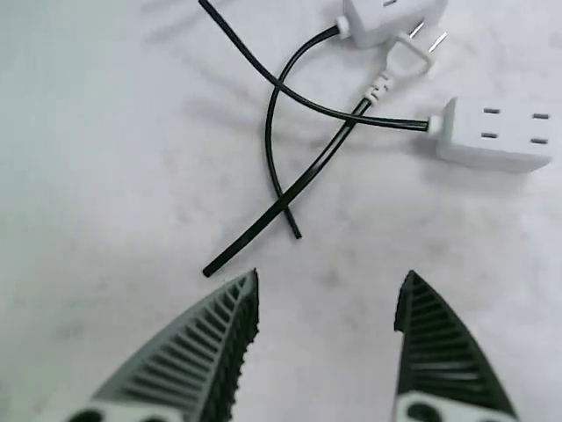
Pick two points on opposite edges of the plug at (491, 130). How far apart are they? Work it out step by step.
Real size ≈ 3.1 cm
Edge pixels: (489, 168), (494, 99)
Size in the image = √((494 − 489)² + (168 − 99)²) = 69 px
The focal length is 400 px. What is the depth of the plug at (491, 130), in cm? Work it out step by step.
Depth = focal length × real size ÷ size in the image = 400 × 3.1 ÷ 69 = 18.0 cm
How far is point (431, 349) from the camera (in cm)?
9.6
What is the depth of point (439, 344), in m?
0.10
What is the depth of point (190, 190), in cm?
20.3
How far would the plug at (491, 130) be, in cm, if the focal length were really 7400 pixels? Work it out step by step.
Depth = focal length × real size ÷ size in the image = 7400 × 3.1 ÷ 69 = 332.5 cm
